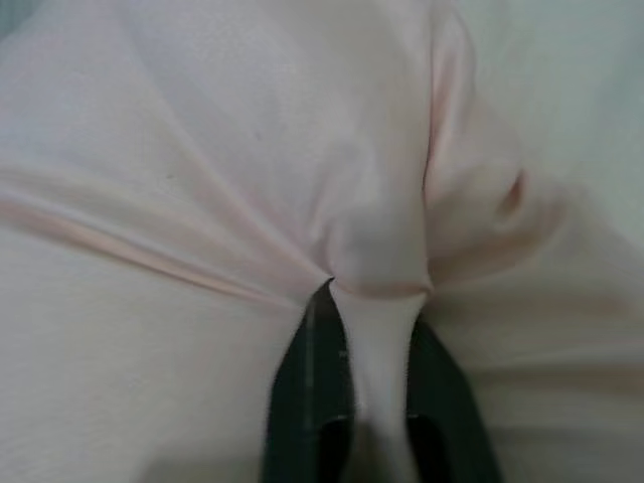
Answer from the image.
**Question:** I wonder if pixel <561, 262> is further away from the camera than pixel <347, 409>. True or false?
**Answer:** True

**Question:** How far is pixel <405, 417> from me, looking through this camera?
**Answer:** Relative to the camera, pixel <405, 417> sits at a depth of 0.067 m.

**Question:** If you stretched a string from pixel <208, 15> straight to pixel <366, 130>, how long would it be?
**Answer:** Going straight from pixel <208, 15> to pixel <366, 130> covers 0.049 m.

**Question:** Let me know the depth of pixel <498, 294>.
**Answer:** Pixel <498, 294> lies at roughly 0.090 m from the camera.

